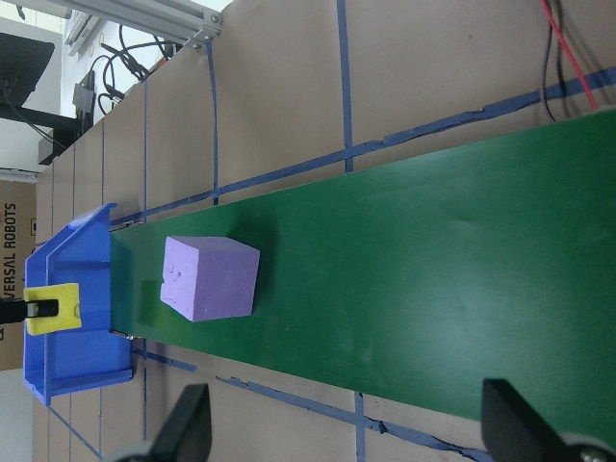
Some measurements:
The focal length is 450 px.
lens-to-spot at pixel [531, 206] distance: 21.9 cm
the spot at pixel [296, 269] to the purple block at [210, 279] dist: 7.5 cm
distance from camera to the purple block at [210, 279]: 36.8 cm
